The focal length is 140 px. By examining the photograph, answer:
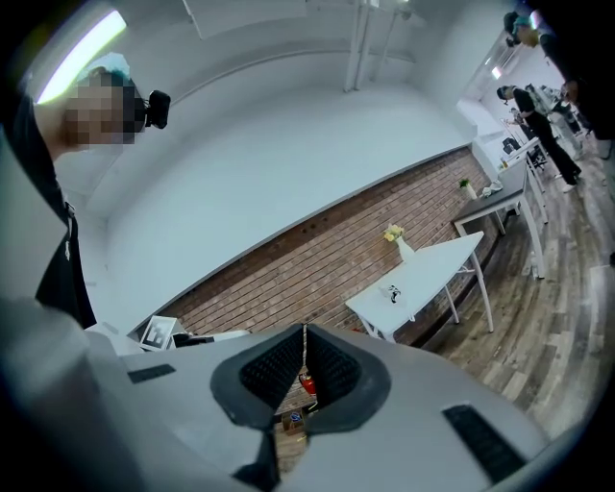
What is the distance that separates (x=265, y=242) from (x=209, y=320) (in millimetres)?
814

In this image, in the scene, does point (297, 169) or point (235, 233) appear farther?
point (297, 169)

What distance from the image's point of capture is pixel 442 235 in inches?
42.94

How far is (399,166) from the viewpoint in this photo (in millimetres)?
1063

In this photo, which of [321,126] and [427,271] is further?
[321,126]

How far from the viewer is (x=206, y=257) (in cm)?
93.5

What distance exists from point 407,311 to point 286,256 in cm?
83.8

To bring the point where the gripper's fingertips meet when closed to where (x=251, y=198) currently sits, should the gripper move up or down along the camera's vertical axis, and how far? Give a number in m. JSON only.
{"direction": "up", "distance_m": 0.429}

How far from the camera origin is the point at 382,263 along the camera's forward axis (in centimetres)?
105.7

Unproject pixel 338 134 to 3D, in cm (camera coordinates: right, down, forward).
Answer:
(28.4, -106.9, 112.8)

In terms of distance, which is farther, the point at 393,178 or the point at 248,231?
the point at 393,178

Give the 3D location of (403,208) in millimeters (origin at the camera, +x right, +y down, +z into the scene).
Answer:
(849, -367, 1140)

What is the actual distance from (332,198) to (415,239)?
0.812 meters

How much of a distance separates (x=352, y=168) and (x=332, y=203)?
1.185 ft

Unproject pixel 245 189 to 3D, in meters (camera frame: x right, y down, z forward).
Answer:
(-0.481, -0.455, 1.019)

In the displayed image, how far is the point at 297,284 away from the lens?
103.9cm

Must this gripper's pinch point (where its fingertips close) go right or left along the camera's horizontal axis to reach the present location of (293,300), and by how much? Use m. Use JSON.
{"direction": "left", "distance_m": 0.099}

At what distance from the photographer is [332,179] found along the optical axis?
1.035 meters

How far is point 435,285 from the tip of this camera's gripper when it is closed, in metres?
0.649

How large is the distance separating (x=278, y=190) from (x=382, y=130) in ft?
4.184

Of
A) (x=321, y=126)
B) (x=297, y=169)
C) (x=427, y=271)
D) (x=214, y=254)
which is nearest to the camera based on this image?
(x=427, y=271)

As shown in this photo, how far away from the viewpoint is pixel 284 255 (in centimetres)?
107.9

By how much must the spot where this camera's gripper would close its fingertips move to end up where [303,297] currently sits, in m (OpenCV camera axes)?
(-0.029, 0.299, 0.916)

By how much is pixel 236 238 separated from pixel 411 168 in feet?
5.857

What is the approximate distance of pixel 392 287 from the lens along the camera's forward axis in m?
0.601

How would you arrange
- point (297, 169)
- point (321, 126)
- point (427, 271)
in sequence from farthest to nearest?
1. point (321, 126)
2. point (297, 169)
3. point (427, 271)

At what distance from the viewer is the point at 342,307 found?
1005mm
